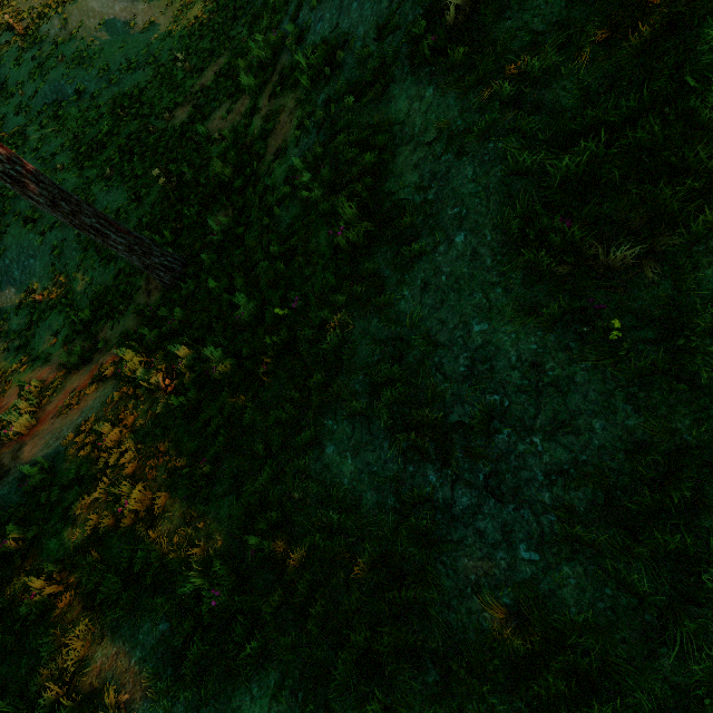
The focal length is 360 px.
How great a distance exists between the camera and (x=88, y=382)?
810 cm

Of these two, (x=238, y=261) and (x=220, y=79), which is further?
(x=220, y=79)

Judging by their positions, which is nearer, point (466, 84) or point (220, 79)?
point (466, 84)

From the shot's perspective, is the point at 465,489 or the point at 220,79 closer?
the point at 465,489

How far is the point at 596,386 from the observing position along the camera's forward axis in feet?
8.92

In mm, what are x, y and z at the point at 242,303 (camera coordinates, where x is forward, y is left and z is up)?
(5477, 1754, 813)

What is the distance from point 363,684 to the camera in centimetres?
308

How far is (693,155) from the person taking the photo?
2436mm

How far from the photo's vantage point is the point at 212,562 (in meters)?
3.98

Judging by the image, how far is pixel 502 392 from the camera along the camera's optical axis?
309 centimetres

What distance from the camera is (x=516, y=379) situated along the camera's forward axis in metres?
3.04

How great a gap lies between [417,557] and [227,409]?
122 inches

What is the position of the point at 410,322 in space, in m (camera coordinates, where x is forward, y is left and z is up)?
(3.73, -0.56, 0.36)

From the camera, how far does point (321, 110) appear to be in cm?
571

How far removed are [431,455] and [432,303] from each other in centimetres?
149

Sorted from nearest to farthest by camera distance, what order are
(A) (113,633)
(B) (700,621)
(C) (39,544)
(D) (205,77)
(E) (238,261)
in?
(B) (700,621) < (A) (113,633) < (C) (39,544) < (E) (238,261) < (D) (205,77)

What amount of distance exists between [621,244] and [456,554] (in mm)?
2801

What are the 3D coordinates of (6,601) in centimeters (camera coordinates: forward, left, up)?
(451, 443, -309)

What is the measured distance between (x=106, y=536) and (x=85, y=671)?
1.37m

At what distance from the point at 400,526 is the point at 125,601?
3.32 m

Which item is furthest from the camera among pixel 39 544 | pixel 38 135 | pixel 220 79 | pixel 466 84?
pixel 38 135

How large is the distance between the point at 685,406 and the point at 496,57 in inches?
139

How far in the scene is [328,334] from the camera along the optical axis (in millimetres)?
4219
